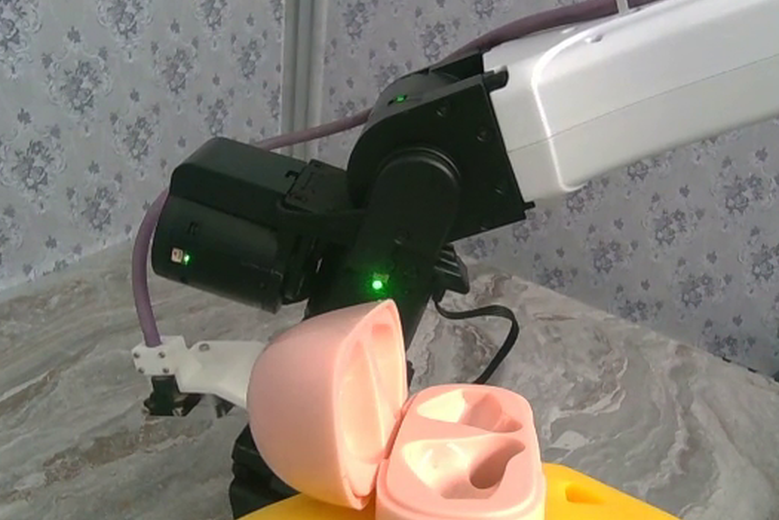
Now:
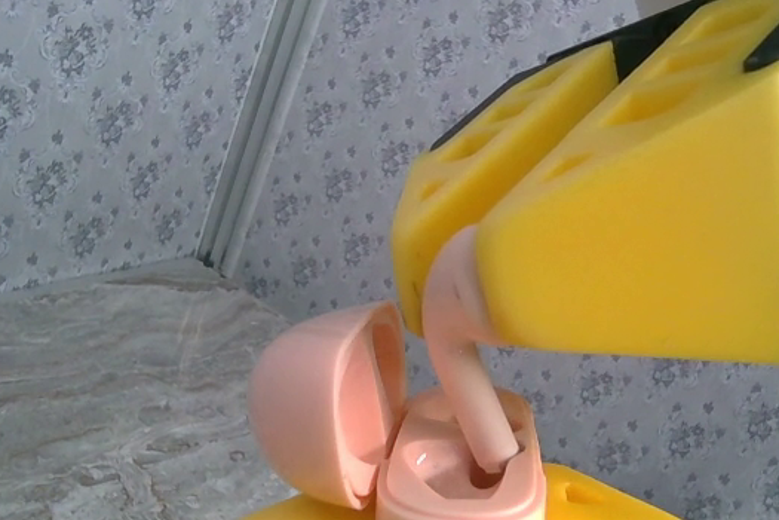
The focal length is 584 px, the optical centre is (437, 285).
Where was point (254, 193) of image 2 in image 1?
[316, 107]
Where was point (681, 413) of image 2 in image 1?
[760, 237]
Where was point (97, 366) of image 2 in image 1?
hidden
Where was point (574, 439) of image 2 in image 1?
[656, 279]
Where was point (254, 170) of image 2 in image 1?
[310, 85]
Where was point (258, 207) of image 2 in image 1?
[322, 119]
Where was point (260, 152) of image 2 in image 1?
[311, 66]
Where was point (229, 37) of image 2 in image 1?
out of view
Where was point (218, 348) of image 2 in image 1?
hidden
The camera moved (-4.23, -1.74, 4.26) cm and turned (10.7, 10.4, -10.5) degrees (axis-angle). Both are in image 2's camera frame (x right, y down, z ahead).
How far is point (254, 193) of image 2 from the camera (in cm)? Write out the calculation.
In image 1: (316, 107)
Lens distortion: small
Without the rotation = (316, 107) rotated by (-10.7, -10.4, 10.5) degrees = (234, 186)
Shift in x = 234 - 254 = -20 px
Pixels from centre = 234 - 437 = -203 px
Depth = (focal length · move right - pixels from centre · move ahead) / shift = (584 · (-4.23) - (-203) · 4.26) / (-20) = (-2470.32 - (-864.78)) / (-20) = -1605.54 / (-20) = 80.3 cm
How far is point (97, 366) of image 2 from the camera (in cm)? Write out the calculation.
In image 1: hidden, so can't triangulate
Depth by eye ≈ 49.9 cm
